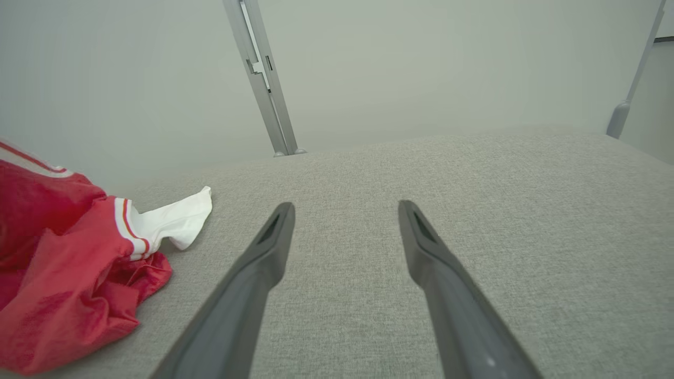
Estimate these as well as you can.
In camera coordinates, the spot at (x=580, y=105) has a depth of 68 cm.
As for the spot at (x=552, y=146) and the spot at (x=432, y=365), the farther away is the spot at (x=552, y=146).
By my estimate, the spot at (x=412, y=342) is 16 cm from the camera.
The spot at (x=539, y=74) has a depth from the camera of 64 cm.
The Euclidean distance from the spot at (x=626, y=95) to the spot at (x=552, y=146) measures 63 cm.
The spot at (x=452, y=102) lies at a distance from the spot at (x=432, y=365) of about 68 cm.
